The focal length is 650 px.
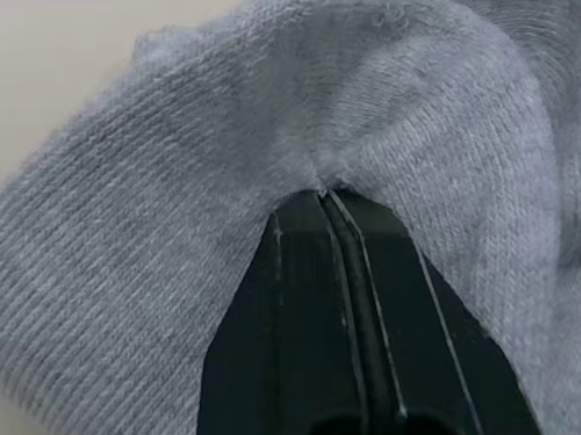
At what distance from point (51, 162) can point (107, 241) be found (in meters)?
0.012

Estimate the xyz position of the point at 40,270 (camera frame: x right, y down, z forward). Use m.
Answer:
(-0.031, 0.006, 0.078)

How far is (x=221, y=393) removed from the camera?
6.3cm

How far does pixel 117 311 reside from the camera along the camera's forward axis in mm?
81

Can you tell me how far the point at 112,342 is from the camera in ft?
0.265

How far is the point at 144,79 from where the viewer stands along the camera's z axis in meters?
0.081

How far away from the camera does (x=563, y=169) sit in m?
0.096

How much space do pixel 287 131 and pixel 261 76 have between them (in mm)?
10

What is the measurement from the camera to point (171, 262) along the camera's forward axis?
0.086 meters

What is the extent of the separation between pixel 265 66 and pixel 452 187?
0.103ft

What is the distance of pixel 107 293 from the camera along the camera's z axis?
81 mm

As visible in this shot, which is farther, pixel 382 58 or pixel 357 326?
pixel 382 58

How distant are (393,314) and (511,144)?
0.036 m

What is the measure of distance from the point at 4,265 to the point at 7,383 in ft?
0.049

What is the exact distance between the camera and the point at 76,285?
0.080 meters

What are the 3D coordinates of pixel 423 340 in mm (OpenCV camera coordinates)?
(13, 12, 66)

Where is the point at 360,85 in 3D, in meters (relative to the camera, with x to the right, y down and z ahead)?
(0.011, -0.020, 0.100)

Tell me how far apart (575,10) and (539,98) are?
0.019 meters

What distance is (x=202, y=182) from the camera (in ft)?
0.296

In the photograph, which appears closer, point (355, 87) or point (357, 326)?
point (357, 326)
